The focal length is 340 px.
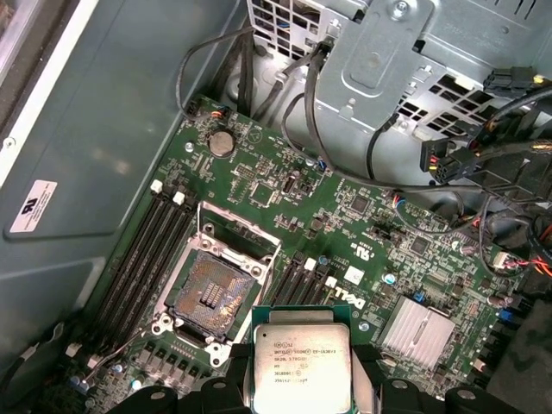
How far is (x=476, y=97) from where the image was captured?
0.212 metres

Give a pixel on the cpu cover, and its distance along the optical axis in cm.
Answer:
(227, 217), 28.2 cm

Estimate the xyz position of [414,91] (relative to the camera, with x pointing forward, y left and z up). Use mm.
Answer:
(242, -99, 86)

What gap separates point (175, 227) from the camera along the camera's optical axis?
28.1 centimetres

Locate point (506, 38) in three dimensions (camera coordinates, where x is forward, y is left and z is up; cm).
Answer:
(19.4, -13.3, 10.0)

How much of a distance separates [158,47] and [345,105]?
119 millimetres

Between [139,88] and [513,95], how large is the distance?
220 mm

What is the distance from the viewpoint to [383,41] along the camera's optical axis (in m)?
0.198

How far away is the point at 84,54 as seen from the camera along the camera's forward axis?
0.493ft

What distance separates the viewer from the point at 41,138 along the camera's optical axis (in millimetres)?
152

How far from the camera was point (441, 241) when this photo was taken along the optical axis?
0.275m

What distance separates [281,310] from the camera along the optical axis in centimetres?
15.3

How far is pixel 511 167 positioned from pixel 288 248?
0.162m

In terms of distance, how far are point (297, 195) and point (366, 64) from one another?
0.115 m

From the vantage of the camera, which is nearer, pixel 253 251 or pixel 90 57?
pixel 90 57

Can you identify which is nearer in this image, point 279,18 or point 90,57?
point 90,57

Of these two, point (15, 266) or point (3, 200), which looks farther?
point (15, 266)

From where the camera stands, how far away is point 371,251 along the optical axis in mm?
277
